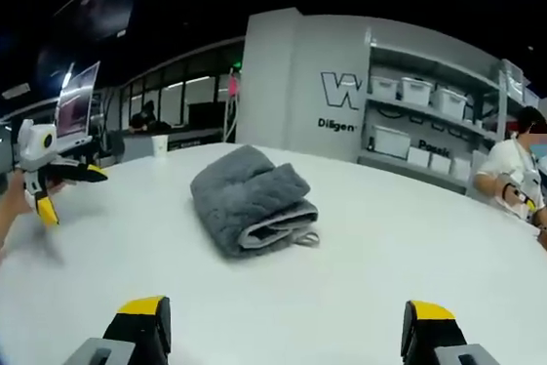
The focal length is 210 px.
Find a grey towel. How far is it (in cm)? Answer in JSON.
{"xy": [253, 208], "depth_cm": 23.0}
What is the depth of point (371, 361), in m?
0.116
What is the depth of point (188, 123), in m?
3.603
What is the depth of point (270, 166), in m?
0.299
